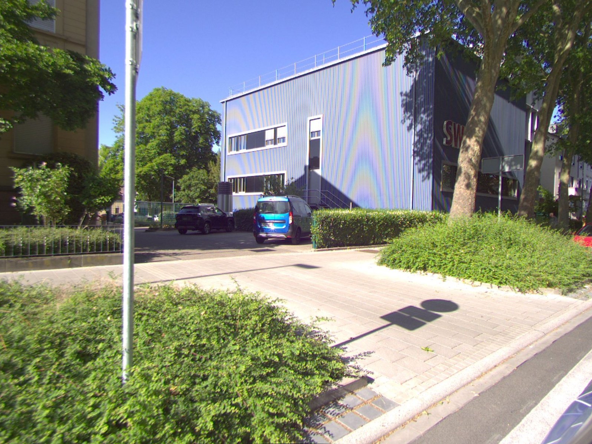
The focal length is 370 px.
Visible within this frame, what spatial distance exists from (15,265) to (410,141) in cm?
2172

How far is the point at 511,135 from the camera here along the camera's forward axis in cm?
3063

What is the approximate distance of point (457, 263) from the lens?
27.4 feet

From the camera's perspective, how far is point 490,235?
8991 mm

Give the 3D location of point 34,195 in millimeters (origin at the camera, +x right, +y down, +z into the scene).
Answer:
(-5704, -559, 7967)

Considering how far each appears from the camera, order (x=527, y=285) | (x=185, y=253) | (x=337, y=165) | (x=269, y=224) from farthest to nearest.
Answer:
(x=337, y=165)
(x=269, y=224)
(x=185, y=253)
(x=527, y=285)

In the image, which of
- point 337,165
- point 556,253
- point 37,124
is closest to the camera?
point 556,253

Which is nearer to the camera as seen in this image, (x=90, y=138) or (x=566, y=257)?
(x=566, y=257)

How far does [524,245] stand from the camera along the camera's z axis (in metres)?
8.60

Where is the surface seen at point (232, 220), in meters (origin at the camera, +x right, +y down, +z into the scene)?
(-3.95, -0.09, 22.89)

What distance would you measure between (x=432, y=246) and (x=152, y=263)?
253 inches

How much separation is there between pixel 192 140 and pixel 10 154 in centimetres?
3979

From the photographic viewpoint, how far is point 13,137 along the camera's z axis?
10342 mm

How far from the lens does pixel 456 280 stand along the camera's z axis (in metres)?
7.99

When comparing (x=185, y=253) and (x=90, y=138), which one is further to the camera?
(x=90, y=138)

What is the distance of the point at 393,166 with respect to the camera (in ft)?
80.0

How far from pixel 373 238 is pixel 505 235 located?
18.6 feet

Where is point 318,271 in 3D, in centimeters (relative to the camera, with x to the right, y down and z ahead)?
(48, 105, 806)

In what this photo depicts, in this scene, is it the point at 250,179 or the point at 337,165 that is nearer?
the point at 337,165

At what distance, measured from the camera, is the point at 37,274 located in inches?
257

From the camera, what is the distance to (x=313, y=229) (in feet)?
39.5

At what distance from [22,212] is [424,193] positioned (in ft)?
67.0

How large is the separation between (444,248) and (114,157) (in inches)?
1936
